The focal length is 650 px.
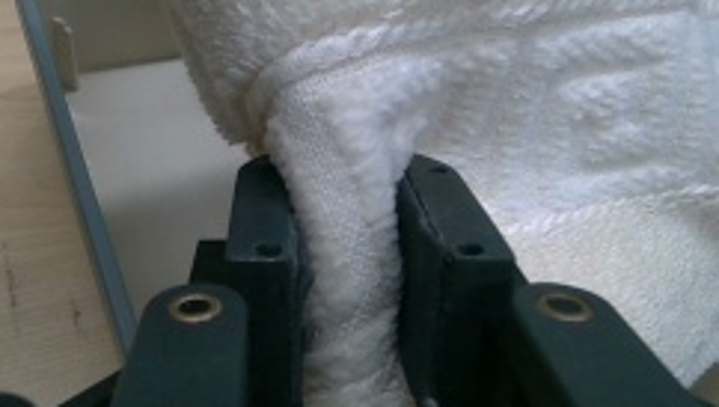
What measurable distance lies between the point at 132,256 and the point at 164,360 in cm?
20.4

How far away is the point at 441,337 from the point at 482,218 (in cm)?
1.7

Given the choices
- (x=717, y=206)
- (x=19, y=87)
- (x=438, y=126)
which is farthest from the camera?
(x=19, y=87)

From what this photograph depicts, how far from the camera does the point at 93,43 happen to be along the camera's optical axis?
286mm

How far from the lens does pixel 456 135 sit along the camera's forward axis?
0.110 meters

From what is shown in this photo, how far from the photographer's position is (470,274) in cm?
7.8

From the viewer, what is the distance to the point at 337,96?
9.1 cm

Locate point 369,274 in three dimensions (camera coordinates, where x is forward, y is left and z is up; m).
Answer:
(0.092, -0.001, -0.010)

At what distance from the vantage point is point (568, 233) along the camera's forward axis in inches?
4.64

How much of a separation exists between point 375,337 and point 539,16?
0.193 ft

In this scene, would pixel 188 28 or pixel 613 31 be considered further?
pixel 613 31

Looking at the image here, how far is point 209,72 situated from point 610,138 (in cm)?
7.2

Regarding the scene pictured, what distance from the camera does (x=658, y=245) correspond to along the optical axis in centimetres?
12.4

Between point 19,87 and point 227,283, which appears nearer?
point 227,283

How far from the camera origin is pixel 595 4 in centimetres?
11.3

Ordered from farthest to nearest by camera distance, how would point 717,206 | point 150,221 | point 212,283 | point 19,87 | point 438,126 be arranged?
1. point 19,87
2. point 150,221
3. point 717,206
4. point 438,126
5. point 212,283

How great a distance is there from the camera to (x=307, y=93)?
90 millimetres

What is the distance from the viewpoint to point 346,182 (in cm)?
9.2

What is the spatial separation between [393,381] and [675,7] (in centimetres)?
8.4

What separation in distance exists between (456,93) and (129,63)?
0.245 m

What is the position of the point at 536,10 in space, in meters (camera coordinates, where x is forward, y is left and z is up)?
(0.108, -0.029, 0.032)

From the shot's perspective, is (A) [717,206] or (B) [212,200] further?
(B) [212,200]

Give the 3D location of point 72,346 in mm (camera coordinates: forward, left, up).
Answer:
(225, 104, -52)
